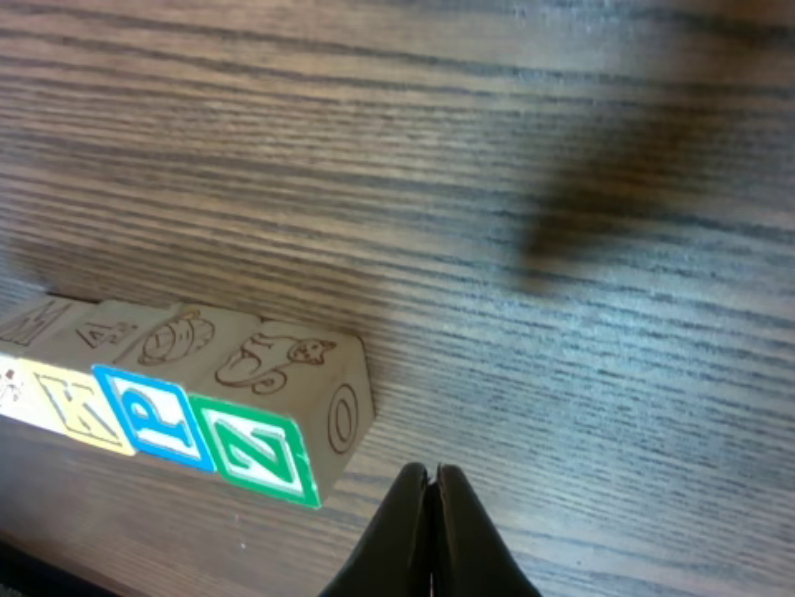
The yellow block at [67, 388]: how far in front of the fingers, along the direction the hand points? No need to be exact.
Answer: 5 cm
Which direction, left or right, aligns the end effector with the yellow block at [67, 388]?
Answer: left
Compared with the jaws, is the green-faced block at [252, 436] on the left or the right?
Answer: left
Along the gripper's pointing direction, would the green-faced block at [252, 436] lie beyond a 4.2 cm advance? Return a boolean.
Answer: false
